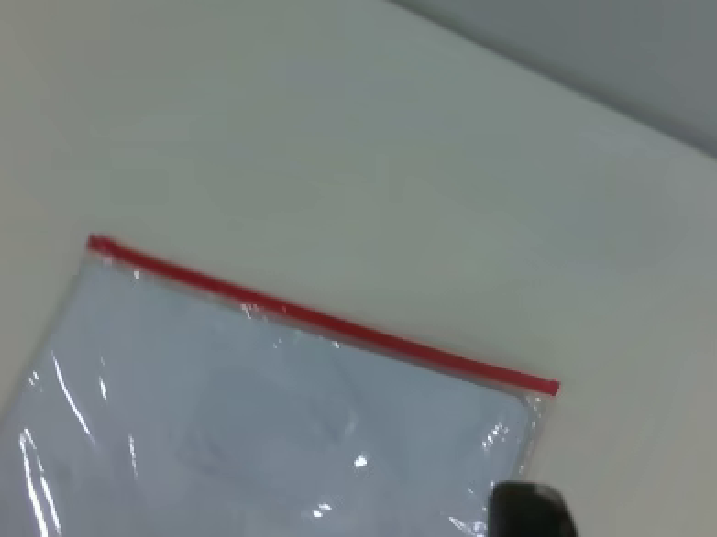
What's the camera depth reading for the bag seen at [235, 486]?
~0.669 metres
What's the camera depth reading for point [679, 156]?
~0.770 metres
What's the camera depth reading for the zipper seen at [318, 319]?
~0.715 metres
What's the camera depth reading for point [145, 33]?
~0.812 metres
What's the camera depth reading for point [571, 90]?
~0.791 metres
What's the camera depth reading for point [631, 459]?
~0.675 metres
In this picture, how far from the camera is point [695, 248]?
~0.739 metres
